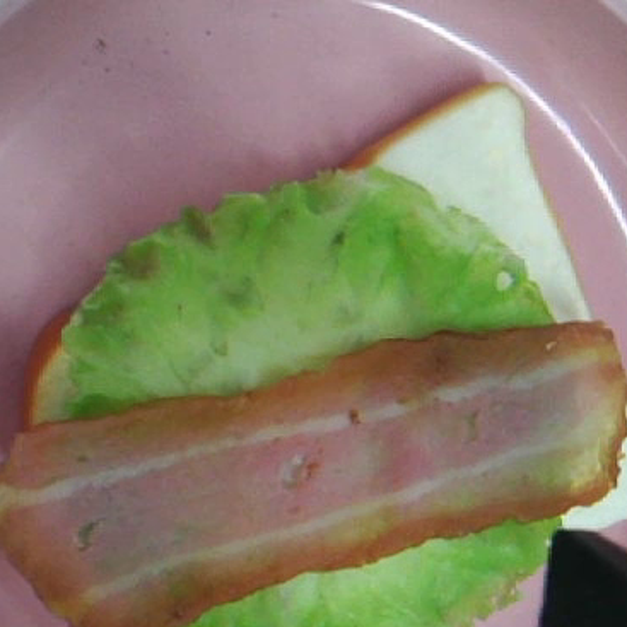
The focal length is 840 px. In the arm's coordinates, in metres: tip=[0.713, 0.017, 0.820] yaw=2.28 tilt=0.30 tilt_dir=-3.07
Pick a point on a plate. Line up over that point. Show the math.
Plate: at (81, 118)
Spot straight below the gripper: (190, 502)
Offset right in the picture ≈ -0.021 m
Offset up in the picture ≈ 0.079 m
Picture right, in the arm's axes = (cos(yaw), sin(yaw)) = (cos(2.28), sin(2.28)) = (-0.651, 0.759)
Picture up, in the arm's axes = (-sin(yaw), cos(yaw)) = (-0.759, -0.651)
Move = offset right · picture right + offset up · picture up = -0.021 · (-0.651, 0.759) + 0.079 · (-0.759, -0.651) = (-0.046, -0.067) m
New position = tip + move = (0.713, 0.017) + (-0.046, -0.067) = (0.667, -0.050) m
Length of the move = √((-0.046)² + (-0.067)²) = 0.081 m
Lined up before moving (within 0.02 m)? 0.081 ≥ 0.02, so no
